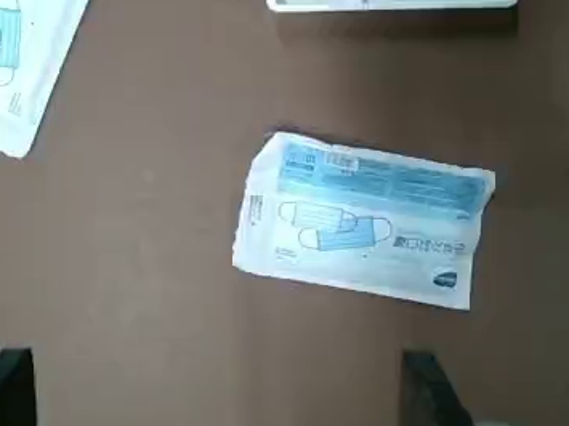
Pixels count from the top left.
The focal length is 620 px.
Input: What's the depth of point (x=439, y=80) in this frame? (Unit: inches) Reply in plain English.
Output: About 24 inches from the camera.
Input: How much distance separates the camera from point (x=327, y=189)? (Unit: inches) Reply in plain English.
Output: 24 inches from the camera.
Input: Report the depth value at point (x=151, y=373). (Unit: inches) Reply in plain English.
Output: Its depth is about 26 inches.
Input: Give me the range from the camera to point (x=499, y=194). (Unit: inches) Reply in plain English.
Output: 25 inches from the camera.
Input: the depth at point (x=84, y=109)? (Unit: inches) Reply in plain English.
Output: That's 24 inches.
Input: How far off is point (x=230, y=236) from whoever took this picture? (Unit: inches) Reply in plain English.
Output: 25 inches.
